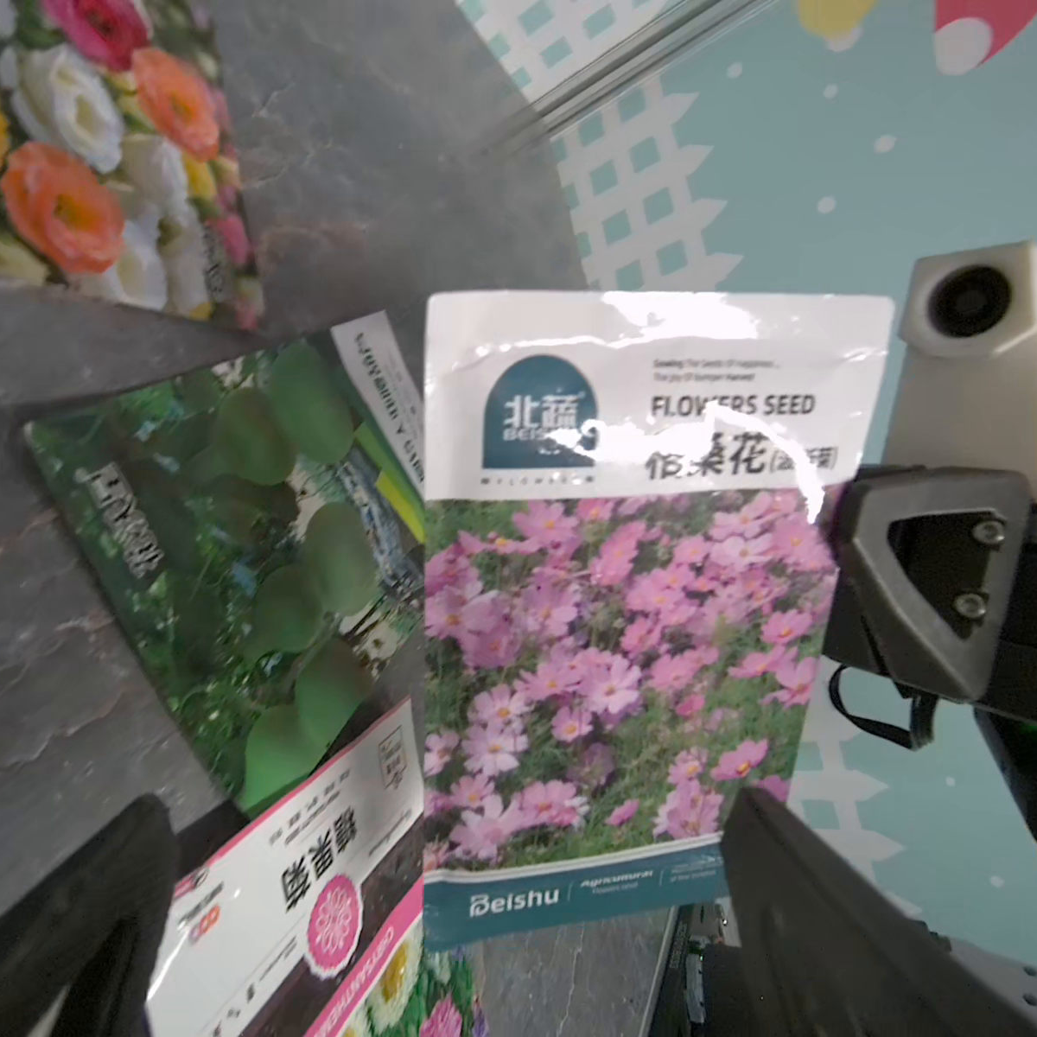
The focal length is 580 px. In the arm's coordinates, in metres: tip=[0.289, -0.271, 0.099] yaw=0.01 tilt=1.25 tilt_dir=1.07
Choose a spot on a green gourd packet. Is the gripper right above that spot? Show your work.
Green gourd packet: at (255, 556)
Spot straight below the gripper: (147, 839)
Gap right in the picture ~ 0.016 m
Gap up in the picture ~ 0.075 m
Picture right, in the arm's axes = (cos(yaw), sin(yaw)) = (cos(0.01), sin(0.01)) = (1.000, 0.010)
Picture up, in the arm's axes = (-sin(yaw), cos(yaw)) = (-0.010, 1.000)
Move = gap right * picture right + gap up * picture up = 0.016 * (1.000, 0.010) + 0.075 * (-0.010, 1.000) = (0.015, 0.075) m
Goal = tip + move = (0.289, -0.271) + (0.015, 0.075) = (0.304, -0.196) m
Distance to move = sqrt(0.015**2 + 0.075**2) = 0.076 m
Lined up (within 0.02 m)? 0.076 >= 0.02, so no
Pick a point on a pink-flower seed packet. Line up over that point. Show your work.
Pink-flower seed packet: at (604, 646)
Spot straight below the gripper: (147, 839)
Gap right in the picture ~ 0.047 m
Gap up in the picture ~ 0.039 m
Picture right, in the arm's axes = (cos(yaw), sin(yaw)) = (cos(0.01), sin(0.01)) = (1.000, 0.010)
Picture up, in the arm's axes = (-sin(yaw), cos(yaw)) = (-0.010, 1.000)
Move = gap right * picture right + gap up * picture up = 0.047 * (1.000, 0.010) + 0.039 * (-0.010, 1.000) = (0.047, 0.039) m
Goal = tip + move = (0.289, -0.271) + (0.047, 0.039) = (0.336, -0.232) m
Distance to move = sqrt(0.047**2 + 0.039**2) = 0.061 m
Already lined up (within 0.02 m)? 0.061 >= 0.02, so no
